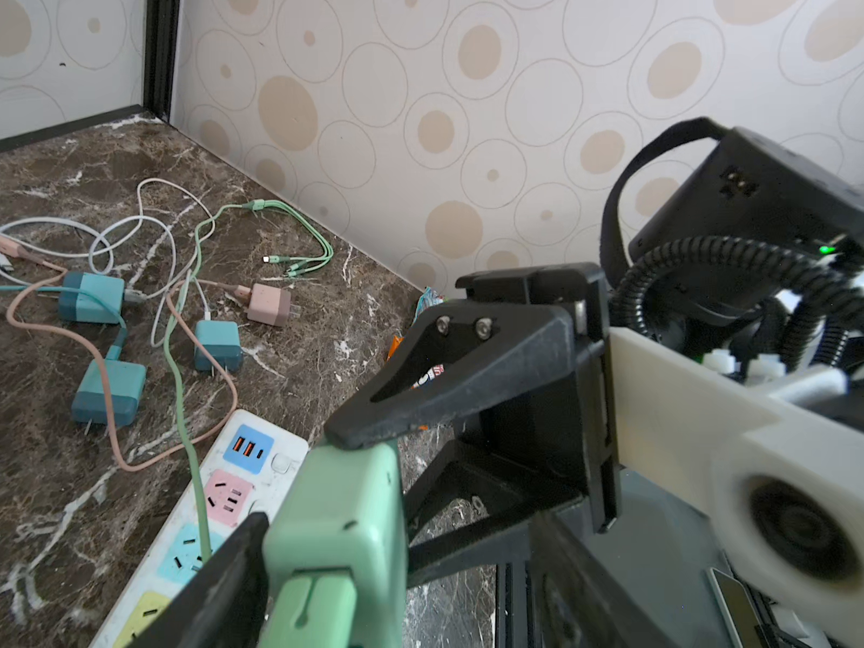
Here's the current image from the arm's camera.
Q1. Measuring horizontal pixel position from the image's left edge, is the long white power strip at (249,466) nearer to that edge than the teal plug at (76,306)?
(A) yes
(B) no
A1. (B)

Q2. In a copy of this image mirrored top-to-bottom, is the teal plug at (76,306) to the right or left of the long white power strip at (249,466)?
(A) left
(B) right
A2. (A)

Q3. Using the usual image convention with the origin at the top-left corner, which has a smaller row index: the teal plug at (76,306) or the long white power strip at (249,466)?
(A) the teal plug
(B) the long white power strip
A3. (A)

